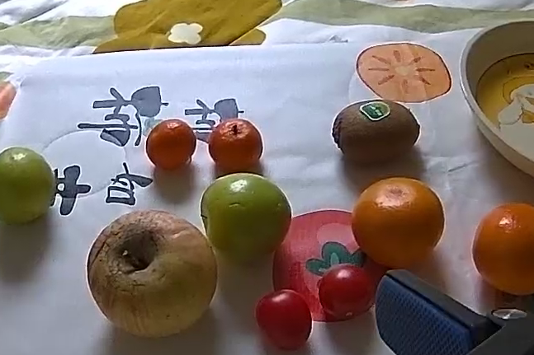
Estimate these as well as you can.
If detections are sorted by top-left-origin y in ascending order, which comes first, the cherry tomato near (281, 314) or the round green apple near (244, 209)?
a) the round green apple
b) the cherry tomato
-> a) the round green apple
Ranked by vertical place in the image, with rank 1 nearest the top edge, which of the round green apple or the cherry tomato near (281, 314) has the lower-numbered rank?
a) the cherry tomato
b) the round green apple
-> b) the round green apple
